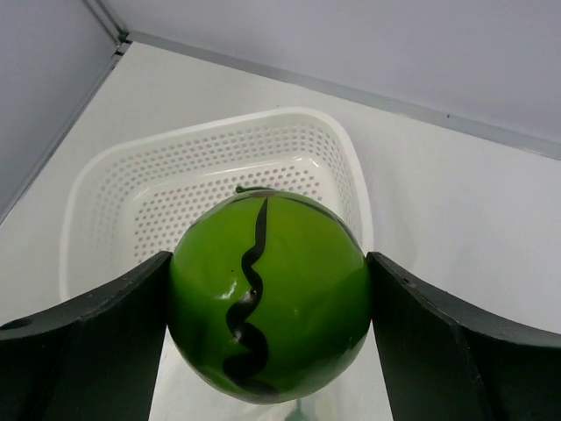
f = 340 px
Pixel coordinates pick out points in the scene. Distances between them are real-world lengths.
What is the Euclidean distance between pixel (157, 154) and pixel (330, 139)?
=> Close to 0.229 metres.
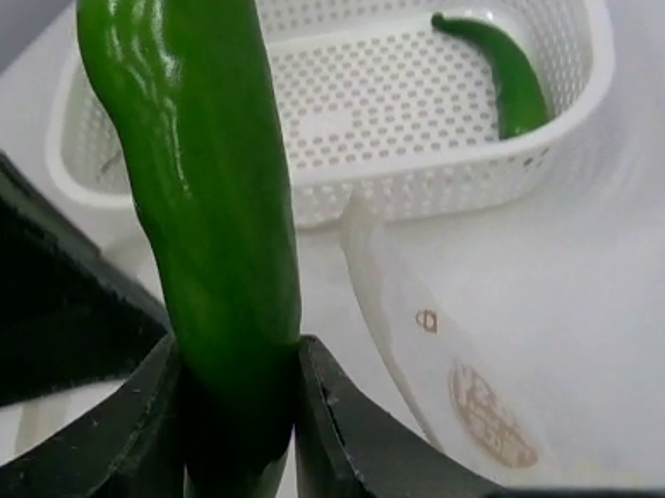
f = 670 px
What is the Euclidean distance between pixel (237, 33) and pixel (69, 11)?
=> Close to 0.652 metres.
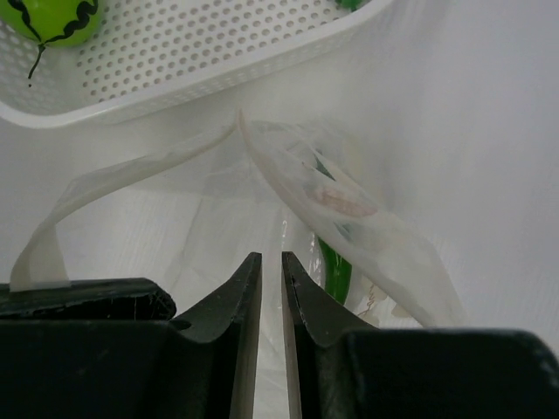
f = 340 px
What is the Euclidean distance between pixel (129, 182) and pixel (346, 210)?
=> Close to 0.210 metres.
